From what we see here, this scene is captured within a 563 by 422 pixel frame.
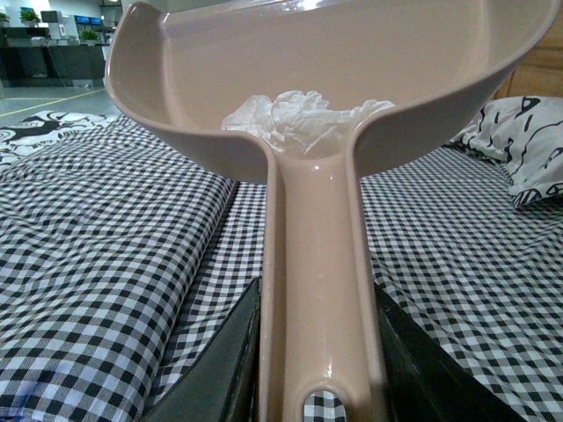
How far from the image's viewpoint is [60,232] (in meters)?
0.51

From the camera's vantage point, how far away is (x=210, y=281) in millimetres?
537

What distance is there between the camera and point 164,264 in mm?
455

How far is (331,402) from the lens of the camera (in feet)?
1.18

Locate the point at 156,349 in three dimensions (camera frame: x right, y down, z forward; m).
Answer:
(-0.134, 0.143, 0.374)

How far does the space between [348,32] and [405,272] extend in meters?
0.43

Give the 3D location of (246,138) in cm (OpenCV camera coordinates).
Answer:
(-1.1, -2.4, 10.8)

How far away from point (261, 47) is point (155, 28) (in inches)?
2.79

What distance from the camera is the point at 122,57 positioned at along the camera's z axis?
194 millimetres

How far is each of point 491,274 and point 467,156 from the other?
69.3 centimetres

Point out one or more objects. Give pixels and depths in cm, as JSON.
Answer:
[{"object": "trash", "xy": [295, 119], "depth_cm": 17.2}, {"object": "pink dustpan", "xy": [334, 78], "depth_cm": 20.1}]

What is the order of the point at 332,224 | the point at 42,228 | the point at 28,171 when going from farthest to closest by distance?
the point at 28,171
the point at 42,228
the point at 332,224

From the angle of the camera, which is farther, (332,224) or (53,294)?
(53,294)

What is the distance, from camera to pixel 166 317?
1.325ft

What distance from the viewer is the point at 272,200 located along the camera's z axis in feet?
0.33

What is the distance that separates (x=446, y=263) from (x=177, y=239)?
0.43m

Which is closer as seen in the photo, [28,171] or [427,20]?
[427,20]

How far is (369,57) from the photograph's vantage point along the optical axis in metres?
0.20
